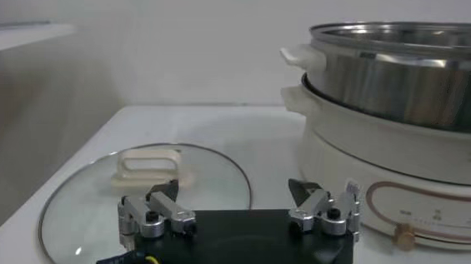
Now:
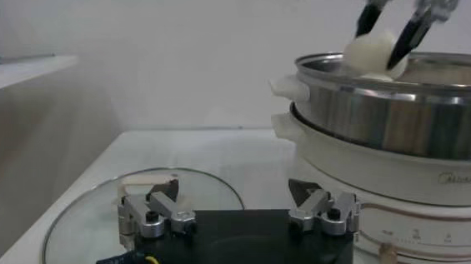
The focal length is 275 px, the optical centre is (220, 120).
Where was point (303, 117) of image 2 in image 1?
[316, 88]
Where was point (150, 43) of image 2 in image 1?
[151, 12]
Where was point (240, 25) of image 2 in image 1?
out of view
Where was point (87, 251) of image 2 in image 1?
[86, 227]
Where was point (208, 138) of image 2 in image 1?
[212, 114]
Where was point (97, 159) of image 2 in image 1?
[97, 133]
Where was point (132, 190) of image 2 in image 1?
[132, 164]
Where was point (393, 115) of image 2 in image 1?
[418, 83]
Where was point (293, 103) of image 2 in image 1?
[305, 75]
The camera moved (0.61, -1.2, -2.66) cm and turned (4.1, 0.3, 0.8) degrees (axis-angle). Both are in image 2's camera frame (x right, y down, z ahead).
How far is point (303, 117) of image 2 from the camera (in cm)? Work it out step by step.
Same point in image 1: (316, 88)
Lens distortion: small
Without the rotation = (316, 88) rotated by (-4.1, -0.3, -0.8) degrees = (314, 107)
Parallax in x = 314 − 303 = 11 px
Pixels from centre = 314 − 220 = 94 px
Depth = (focal length × move right − pixels from centre × move ahead) / parallax = (275 × 0.61 − 94 × (-2.66)) / 11 = (167.75 − (-250.04)) / 11 = 417.79 / 11 = 38.0 cm
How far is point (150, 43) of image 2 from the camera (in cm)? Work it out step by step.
Same point in image 1: (151, 12)
Lens distortion: small
Without the rotation = (151, 12) rotated by (-4.1, -0.3, -0.8) degrees = (150, 35)
Parallax in y = 35 − 43 = -8 px, too small to triangulate
Depth ≈ 68.0 cm
